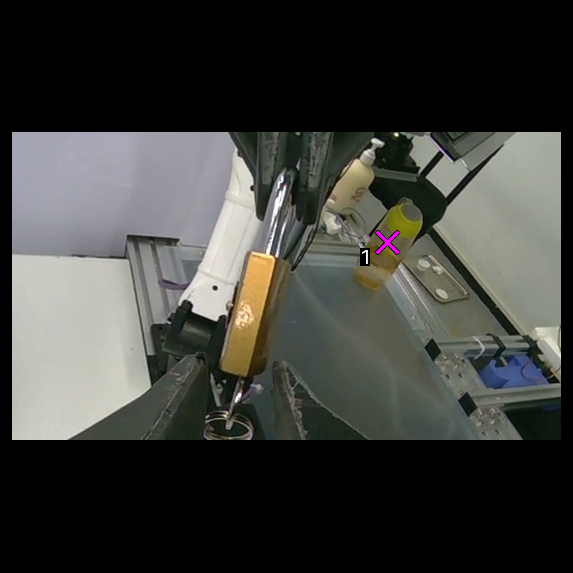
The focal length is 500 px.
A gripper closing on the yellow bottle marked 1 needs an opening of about 75 mm.
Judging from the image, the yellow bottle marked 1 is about 185 mm long.
